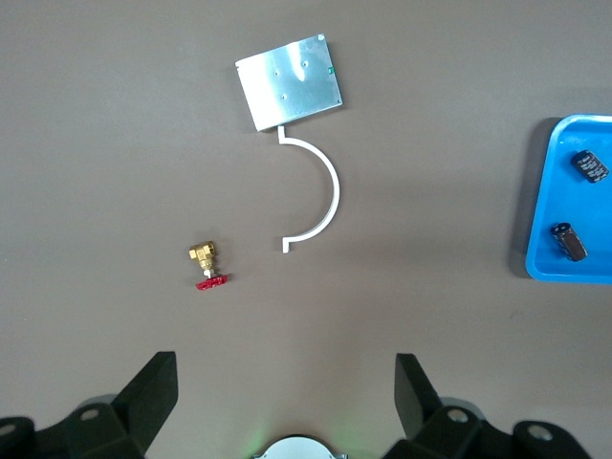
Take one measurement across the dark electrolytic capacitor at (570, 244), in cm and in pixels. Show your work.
Actual span ~ 6.9 cm
Edges: (557, 224), (580, 259)
Apparent span = sqrt((580 - 557)**2 + (259 - 224)**2) = 42 px
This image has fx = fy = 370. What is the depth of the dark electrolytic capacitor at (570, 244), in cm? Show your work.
Depth = focal length * actual span / apparent span = 370 * 6.9 / 42 = 60.8 cm
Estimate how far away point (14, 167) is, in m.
0.59
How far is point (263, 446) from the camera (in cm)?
71.8
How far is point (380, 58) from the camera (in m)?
0.55
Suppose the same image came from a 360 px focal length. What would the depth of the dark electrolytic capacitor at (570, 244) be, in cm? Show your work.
Depth = focal length * actual span / apparent span = 360 * 6.9 / 42 = 59.1 cm
